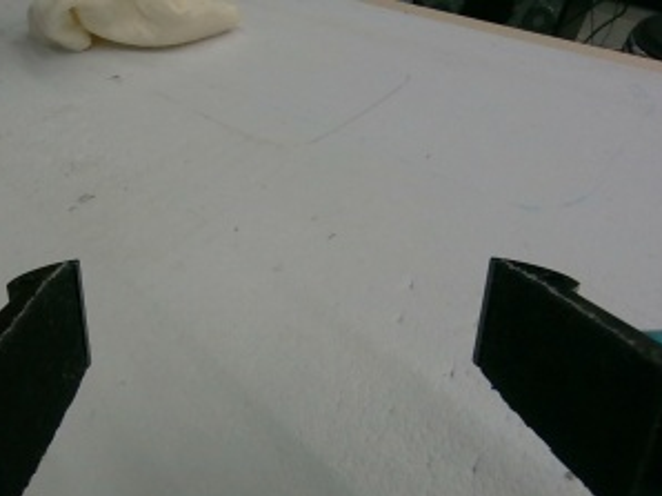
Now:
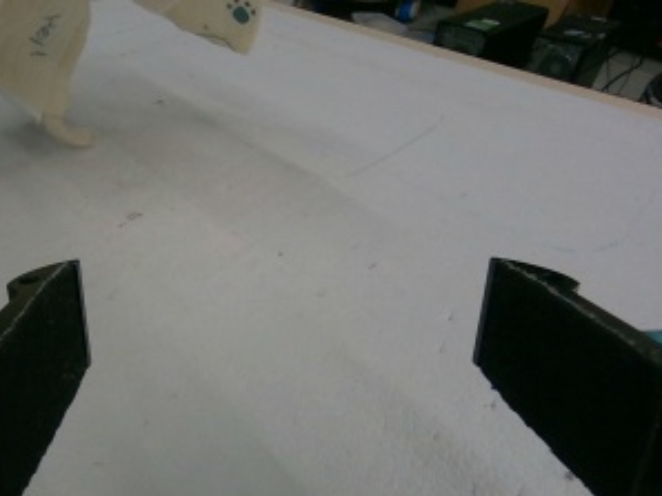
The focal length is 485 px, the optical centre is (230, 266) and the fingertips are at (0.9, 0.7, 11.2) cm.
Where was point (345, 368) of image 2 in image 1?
[300, 344]
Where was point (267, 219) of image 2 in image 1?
[224, 193]
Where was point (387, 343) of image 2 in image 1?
[344, 316]
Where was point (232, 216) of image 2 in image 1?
[187, 193]
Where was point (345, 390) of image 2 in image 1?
[299, 367]
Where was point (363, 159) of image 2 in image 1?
[325, 125]
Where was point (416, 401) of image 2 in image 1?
[372, 375]
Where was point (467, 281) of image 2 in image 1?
[430, 246]
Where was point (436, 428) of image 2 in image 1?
[393, 402]
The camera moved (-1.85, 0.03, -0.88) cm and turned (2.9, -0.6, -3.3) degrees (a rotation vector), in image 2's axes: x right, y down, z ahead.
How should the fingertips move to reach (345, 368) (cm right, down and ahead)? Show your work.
Match in image 1: (300, 344)
Lens distortion: small
With the camera's turn undone = (300, 344) rotated by (-2.9, 0.6, 3.3) degrees = (301, 374)
Shift in x = 301 - 345 = -44 px
Pixels from centre = 301 - 230 = 71 px
Depth = (focal length * move right - pixels from centre * move ahead) / shift = (485 * (-1.85) - 71 * (-0.88)) / (-44) = (-897.25 - (-62.48)) / (-44) = -834.77 / (-44) = 19.0 cm
Right of the camera = (x - centre x) * depth / focal length = (345 - 230) * 19.0 / 485 = 4.5 cm
Down from the camera = (y - centre y) * depth / focal length = (368 - 266) * 19.0 / 485 = 4.0 cm
Offset = (right, down, depth) - fingertips = (4.5, 4.0, 19.0) - (0.9, 0.7, 11.2) = (3.6, 3.3, 7.8) cm
If I closed now, would that point be between the fingertips? no
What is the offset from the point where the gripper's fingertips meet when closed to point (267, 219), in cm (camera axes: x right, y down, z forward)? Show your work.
Match in image 1: (224, 193)
Lens distortion: small
With the camera's turn undone = (224, 193) rotated by (-2.9, 0.6, 3.3) degrees = (233, 218)
Shift in x = 233 - 267 = -34 px
Pixels from centre = 233 - 230 = 3 px
Depth = (focal length * move right - pixels from centre * move ahead) / shift = (485 * (-1.85) - 3 * (-0.88)) / (-34) = (-897.25 - (-2.64)) / (-34) = -894.61 / (-34) = 26.3 cm
Right of the camera = (x - centre x) * depth / focal length = (267 - 230) * 26.3 / 485 = 2.0 cm
Down from the camera = (y - centre y) * depth / focal length = (219 - 266) * 26.3 / 485 = -2.5 cm
Offset = (right, down, depth) - fingertips = (2.0, -2.5, 26.3) - (0.9, 0.7, 11.2) = (1.1, -3.2, 15.1) cm
If I closed now, would that point be between the fingertips? no
